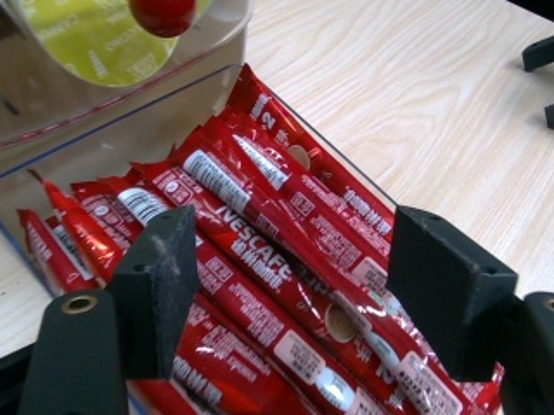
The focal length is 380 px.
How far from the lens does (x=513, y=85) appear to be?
13.99 inches

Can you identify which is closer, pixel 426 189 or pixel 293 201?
pixel 293 201

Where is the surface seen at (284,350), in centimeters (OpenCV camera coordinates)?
(0.2, 4.8, 12.6)

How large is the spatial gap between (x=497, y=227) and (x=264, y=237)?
18.4cm

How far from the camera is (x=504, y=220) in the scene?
10.12 inches

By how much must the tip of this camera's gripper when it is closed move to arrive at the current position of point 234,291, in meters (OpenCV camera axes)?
(-0.020, 0.022, 0.018)

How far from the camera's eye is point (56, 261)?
5.01 inches

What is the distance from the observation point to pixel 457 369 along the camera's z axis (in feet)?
0.248

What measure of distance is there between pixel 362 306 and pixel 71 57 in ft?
0.382

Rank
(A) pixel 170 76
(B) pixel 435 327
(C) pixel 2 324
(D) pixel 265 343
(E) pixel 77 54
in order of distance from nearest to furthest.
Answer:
(B) pixel 435 327
(E) pixel 77 54
(D) pixel 265 343
(A) pixel 170 76
(C) pixel 2 324

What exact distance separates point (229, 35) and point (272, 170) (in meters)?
0.059

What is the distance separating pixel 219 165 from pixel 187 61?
41 millimetres

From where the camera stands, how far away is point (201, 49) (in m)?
0.144

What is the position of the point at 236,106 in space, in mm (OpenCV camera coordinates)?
(-20, -49, 182)

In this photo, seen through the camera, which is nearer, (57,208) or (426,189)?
(57,208)

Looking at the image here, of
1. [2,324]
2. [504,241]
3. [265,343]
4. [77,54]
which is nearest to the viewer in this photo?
[77,54]

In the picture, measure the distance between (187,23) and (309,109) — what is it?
0.200 metres

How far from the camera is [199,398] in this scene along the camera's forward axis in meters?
0.107

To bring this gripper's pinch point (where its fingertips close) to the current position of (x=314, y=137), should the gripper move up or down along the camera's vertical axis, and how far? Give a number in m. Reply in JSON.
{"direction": "up", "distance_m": 0.039}

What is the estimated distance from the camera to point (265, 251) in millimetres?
143

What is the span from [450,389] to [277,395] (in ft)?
0.190

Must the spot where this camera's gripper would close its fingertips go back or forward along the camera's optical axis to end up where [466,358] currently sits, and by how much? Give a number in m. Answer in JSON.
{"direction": "back", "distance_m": 0.039}

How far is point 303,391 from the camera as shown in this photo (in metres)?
0.122

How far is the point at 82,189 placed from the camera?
0.474ft

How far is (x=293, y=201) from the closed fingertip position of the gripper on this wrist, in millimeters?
42

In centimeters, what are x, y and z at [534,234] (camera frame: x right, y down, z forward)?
(17.0, 1.8, 25.4)

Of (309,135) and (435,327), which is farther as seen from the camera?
(309,135)
